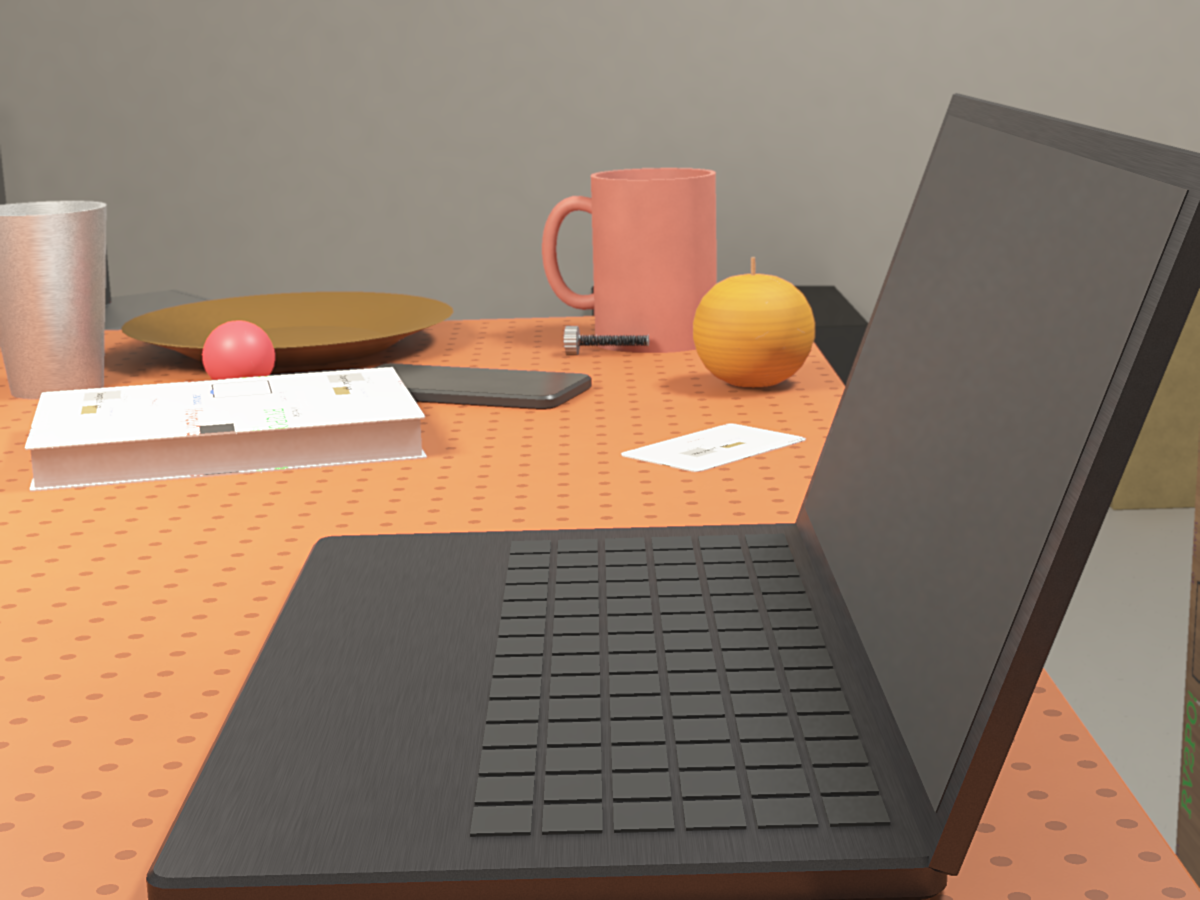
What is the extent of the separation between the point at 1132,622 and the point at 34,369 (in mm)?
2585

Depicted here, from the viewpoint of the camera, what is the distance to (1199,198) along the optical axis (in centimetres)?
41.1

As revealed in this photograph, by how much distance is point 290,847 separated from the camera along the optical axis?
46.7cm

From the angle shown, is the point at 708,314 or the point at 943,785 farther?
the point at 708,314

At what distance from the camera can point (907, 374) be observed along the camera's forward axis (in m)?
0.631

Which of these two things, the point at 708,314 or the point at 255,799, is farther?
the point at 708,314

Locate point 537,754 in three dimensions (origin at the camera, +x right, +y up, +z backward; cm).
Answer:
(-1.8, -8.9, -52.1)

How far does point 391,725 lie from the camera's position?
54.5cm

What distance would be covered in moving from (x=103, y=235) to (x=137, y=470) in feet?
0.840

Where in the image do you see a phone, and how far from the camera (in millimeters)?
(490, 386), 1043 millimeters

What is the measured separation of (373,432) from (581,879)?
0.483 meters

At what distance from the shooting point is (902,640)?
0.534 m

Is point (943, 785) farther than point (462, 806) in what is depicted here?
No

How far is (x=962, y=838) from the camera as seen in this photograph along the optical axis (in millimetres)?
449

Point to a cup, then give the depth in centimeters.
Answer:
(52, 296), 106.1 centimeters

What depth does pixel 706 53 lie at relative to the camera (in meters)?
3.981

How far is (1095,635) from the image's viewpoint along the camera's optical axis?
320.8 cm

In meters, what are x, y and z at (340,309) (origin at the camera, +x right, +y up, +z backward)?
(-0.189, 0.103, -1.300)

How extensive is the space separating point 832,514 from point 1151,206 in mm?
259
